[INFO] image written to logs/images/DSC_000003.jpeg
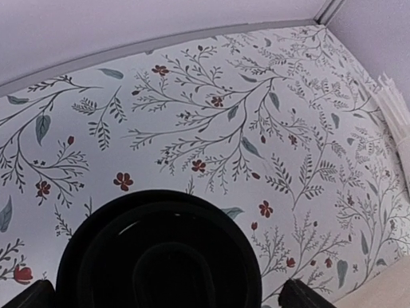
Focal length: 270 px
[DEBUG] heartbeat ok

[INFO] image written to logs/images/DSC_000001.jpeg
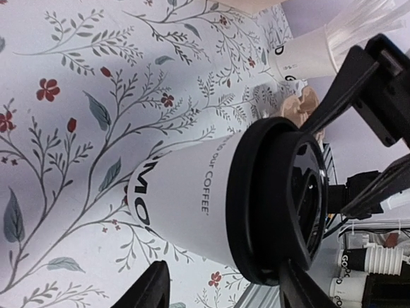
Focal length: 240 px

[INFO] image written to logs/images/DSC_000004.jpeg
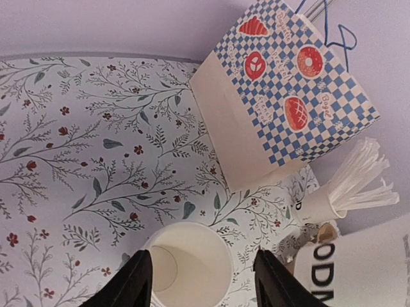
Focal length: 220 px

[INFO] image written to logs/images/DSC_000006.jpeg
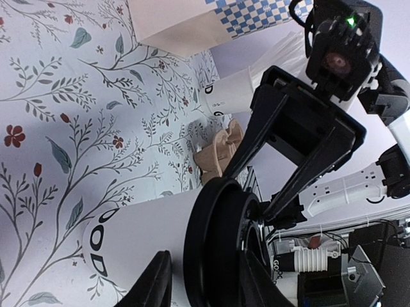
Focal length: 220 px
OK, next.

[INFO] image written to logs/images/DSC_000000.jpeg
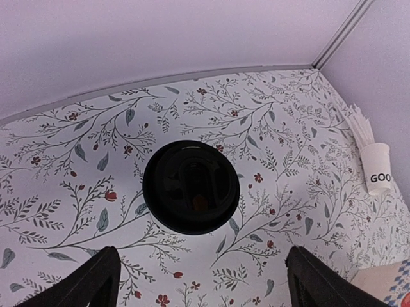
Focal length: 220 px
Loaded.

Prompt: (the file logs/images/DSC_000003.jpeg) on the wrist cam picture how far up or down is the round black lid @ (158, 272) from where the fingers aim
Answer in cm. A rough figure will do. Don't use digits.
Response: One centimetre up.

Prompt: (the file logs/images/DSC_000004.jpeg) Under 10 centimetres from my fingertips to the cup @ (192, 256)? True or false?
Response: False.

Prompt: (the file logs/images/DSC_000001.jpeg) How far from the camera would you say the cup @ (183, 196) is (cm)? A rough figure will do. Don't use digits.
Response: Eleven centimetres.

